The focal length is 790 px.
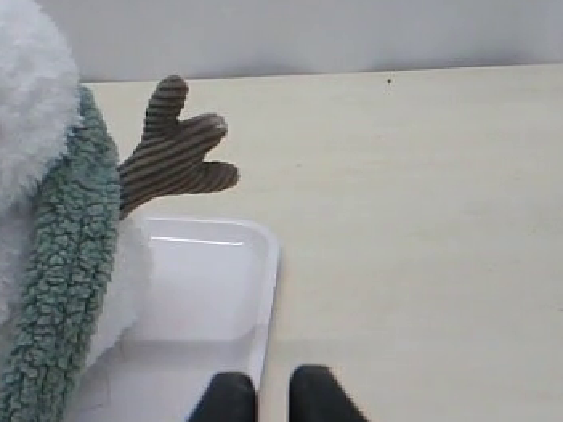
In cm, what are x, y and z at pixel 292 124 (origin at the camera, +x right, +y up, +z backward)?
(0.9, 6.9, -63.3)

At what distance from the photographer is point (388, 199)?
1.752 feet

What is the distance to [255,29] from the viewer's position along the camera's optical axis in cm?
70.3

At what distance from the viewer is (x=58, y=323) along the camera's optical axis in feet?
0.999

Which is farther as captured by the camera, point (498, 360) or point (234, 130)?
point (234, 130)

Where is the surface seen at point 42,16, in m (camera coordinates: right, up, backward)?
(-0.095, 0.077, -0.316)

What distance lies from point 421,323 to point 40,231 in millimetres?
213

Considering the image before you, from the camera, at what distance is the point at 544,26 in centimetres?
72.7

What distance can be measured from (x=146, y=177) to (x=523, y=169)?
0.329 m

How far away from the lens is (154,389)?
37.9 cm

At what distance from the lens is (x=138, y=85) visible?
27.59 inches

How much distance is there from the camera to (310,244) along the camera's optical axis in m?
0.487

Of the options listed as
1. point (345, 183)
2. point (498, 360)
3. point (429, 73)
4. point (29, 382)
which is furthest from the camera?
point (429, 73)

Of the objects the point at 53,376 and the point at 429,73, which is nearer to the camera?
the point at 53,376

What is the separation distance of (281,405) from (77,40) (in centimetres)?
43.9

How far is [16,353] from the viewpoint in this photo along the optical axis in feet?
0.996

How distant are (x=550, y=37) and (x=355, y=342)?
0.441 meters

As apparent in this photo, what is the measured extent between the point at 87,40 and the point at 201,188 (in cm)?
39.5

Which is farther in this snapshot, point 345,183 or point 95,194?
point 345,183

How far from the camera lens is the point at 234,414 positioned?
0.098 metres

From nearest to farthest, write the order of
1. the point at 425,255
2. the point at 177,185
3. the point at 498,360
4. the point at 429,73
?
the point at 177,185 → the point at 498,360 → the point at 425,255 → the point at 429,73

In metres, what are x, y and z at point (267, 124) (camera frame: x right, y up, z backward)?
(-0.012, 0.069, -0.632)

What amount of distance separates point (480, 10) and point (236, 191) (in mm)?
312
